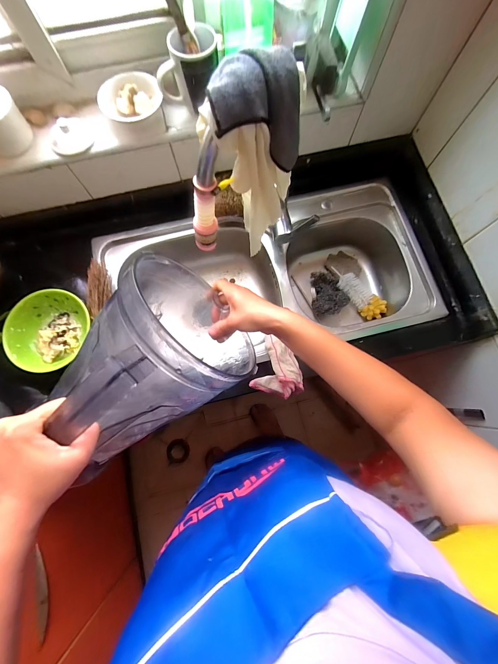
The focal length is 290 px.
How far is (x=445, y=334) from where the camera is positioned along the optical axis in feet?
2.064

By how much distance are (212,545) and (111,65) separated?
2.569 ft

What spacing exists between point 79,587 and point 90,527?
136 millimetres

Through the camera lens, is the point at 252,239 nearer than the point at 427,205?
Yes

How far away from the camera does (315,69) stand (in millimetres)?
528

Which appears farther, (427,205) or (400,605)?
(427,205)

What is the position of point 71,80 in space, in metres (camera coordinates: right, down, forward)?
(-0.326, -0.461, 0.523)

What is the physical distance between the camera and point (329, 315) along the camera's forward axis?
0.755 meters

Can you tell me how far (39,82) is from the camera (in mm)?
510

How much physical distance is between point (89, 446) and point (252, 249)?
0.447 metres

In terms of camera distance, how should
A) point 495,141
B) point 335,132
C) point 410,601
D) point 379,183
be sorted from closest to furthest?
point 410,601 → point 495,141 → point 335,132 → point 379,183

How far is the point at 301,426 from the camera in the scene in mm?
1289

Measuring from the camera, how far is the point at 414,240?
2.203 ft

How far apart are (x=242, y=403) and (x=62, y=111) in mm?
1117

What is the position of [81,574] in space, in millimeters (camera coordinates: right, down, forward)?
(-465, 674, 794)

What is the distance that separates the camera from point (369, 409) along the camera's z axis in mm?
363

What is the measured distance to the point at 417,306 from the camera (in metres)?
0.644

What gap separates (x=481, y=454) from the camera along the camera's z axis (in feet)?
0.793

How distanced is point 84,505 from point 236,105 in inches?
40.64

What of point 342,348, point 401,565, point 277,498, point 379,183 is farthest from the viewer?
point 379,183

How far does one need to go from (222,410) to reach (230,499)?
97.0cm

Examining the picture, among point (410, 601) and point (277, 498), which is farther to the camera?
point (277, 498)

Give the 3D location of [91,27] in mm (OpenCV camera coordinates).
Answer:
(-270, -520, 487)
